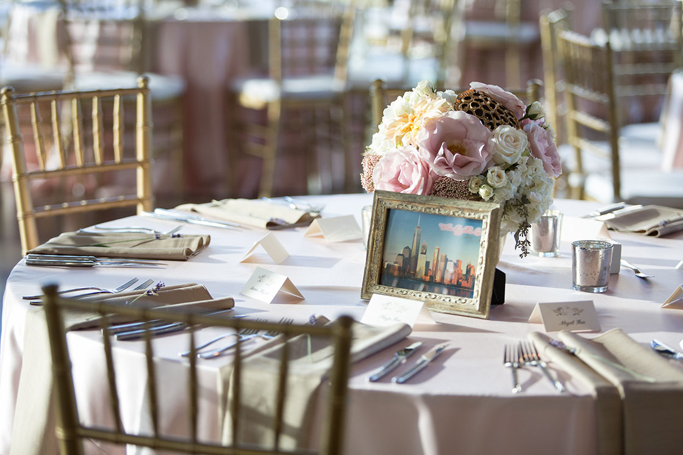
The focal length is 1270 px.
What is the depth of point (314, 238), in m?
2.22
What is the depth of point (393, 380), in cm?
156.5
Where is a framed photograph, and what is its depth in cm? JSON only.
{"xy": [433, 251], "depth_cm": 182.1}
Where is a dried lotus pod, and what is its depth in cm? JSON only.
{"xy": [485, 109], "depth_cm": 184.0}
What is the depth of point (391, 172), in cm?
185.9
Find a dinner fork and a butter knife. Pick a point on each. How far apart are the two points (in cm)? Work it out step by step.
Dinner fork: pixel (88, 289), depth: about 185.4 cm
Butter knife: pixel (420, 363), depth: about 160.3 cm
Gap in the image plane: about 47.8 cm
Depth gap = 185.4 - 160.3 = 25.1 cm
Distance = sqrt(gap in the image plane^2 + depth gap^2) = sqrt(47.8^2 + 25.1^2) = 54.0 cm
